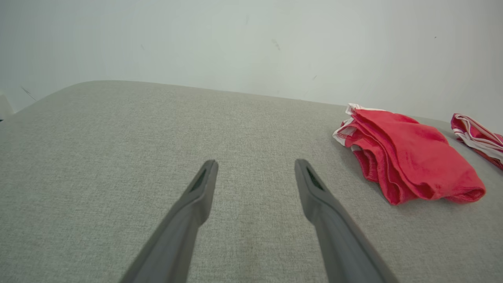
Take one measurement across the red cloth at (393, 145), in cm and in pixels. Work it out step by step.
Physical size ≈ 13.1 cm
Edge pixels: (358, 109), (443, 197)
Size in the image = √((443 − 358)² + (197 − 109)²) = 122 px
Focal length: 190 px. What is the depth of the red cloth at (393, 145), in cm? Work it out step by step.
Depth = focal length × physical size ÷ size in the image = 190 × 13.1 ÷ 122 = 20.4 cm
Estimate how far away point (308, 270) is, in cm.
14.7
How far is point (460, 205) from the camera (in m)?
0.22
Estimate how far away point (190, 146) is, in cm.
23.8
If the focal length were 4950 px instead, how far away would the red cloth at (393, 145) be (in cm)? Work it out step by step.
Depth = focal length × physical size ÷ size in the image = 4950 × 13.1 ÷ 122 = 531.5 cm
